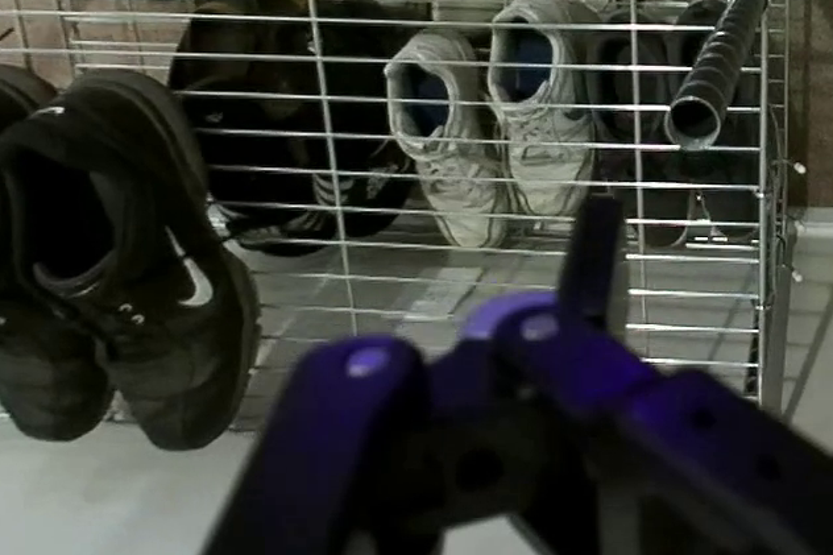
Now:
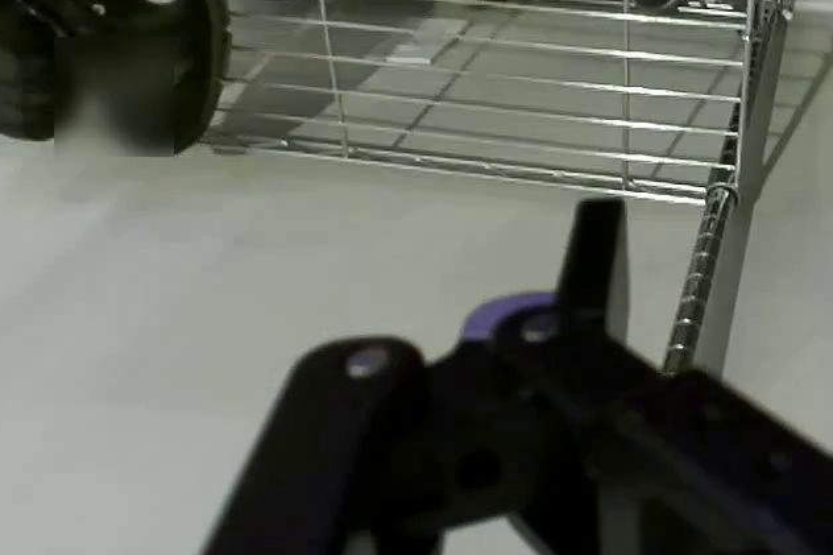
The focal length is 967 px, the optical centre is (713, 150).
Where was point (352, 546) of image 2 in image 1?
on the gripper
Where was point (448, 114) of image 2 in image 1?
hidden
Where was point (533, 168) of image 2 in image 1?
hidden
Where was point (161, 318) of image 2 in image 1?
out of view
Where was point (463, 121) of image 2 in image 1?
hidden
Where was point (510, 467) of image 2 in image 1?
on the gripper
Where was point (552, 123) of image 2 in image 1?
hidden
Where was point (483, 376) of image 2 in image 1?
on the gripper
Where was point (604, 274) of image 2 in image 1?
on the gripper
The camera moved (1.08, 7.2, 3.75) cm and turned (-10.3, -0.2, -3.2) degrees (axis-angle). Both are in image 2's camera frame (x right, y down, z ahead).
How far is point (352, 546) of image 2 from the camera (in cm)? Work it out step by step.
Same point in image 1: it moves with the camera, so can't triangulate
Depth ≈ 8.5 cm
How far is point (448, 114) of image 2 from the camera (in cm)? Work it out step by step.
Same point in image 1: hidden, so can't triangulate
Depth ≈ 100.1 cm
